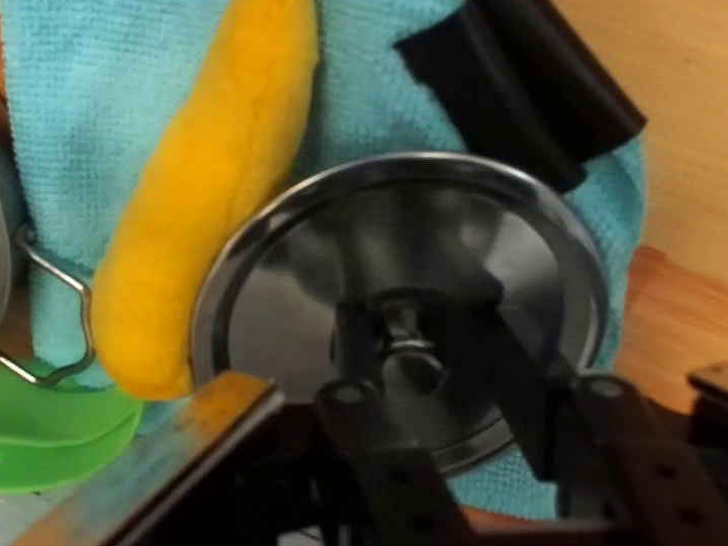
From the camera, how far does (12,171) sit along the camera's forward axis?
17.9cm

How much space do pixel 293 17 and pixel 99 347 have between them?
3.32 inches

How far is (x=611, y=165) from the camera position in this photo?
163 mm

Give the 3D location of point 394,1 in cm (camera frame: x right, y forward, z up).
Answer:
(0.6, 14.6, 5.3)

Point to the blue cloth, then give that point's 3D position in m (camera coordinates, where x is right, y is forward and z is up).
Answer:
(74, 47), at (-0.066, 0.166, 0.052)

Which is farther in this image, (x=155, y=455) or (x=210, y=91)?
(x=210, y=91)

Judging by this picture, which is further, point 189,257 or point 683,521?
point 189,257

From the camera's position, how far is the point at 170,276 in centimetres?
15.5

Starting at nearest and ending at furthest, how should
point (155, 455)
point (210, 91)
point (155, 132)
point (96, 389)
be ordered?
1. point (155, 455)
2. point (210, 91)
3. point (155, 132)
4. point (96, 389)

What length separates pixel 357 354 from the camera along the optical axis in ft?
0.472

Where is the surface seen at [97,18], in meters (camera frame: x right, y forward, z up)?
(-0.060, 0.164, 0.057)

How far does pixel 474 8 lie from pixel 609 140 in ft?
0.124

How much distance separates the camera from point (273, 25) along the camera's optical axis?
14.1 centimetres

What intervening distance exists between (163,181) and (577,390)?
89mm

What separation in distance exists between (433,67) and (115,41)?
73 mm

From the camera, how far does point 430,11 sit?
0.477ft

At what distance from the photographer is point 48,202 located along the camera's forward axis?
0.179 m

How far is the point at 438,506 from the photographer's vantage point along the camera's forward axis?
0.089 meters
